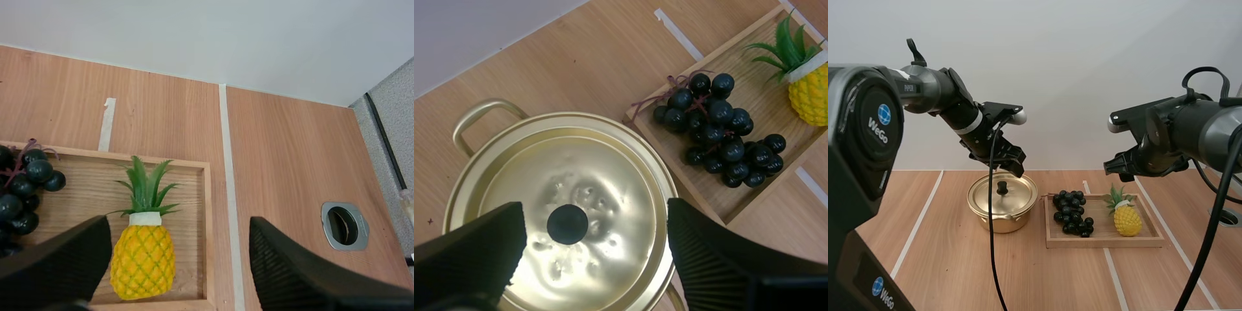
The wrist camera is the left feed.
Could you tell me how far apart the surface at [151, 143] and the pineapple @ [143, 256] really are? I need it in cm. 15.8 centimetres
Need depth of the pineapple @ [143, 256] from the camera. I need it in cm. 21.2 centimetres
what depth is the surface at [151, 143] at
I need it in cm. 33.1 centimetres
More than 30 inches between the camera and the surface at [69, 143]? no
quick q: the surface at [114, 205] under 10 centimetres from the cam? no
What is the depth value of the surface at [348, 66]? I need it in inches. 15.3 inches
